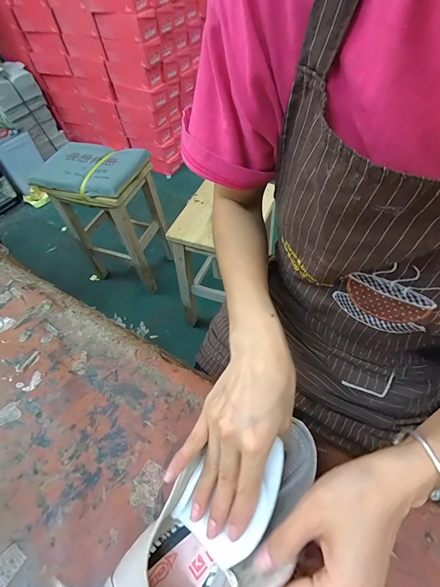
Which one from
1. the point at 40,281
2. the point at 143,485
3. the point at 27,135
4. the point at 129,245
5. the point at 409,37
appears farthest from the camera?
the point at 27,135

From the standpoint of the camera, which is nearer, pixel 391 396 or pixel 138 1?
pixel 391 396

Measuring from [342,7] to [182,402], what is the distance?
349mm

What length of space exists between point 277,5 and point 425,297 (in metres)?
0.229

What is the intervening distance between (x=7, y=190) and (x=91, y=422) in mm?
2075

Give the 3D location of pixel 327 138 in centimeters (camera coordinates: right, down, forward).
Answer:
(6.4, -9.3, 16.8)

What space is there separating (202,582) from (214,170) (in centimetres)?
36.1

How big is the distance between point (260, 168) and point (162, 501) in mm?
338

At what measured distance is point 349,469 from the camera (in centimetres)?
21.6

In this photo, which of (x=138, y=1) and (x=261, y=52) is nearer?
(x=261, y=52)

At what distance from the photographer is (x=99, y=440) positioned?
30.7 cm

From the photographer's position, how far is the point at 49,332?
1.276 ft

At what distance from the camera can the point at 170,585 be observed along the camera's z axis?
0.233 meters

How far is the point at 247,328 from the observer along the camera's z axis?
10.53 inches

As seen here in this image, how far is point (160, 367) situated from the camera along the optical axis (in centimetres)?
34.8

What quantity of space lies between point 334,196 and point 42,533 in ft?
1.251

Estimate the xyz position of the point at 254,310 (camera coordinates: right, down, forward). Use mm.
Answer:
(34, 17, 277)

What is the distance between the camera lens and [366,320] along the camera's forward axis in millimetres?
278

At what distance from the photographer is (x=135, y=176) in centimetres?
95.4

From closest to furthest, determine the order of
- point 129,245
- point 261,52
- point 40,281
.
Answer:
point 261,52 → point 40,281 → point 129,245

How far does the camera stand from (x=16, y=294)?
43.1 centimetres

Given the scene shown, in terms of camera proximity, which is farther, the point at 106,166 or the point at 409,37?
the point at 106,166

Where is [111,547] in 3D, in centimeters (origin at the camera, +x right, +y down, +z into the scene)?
(-9.7, 22.8, 25.3)
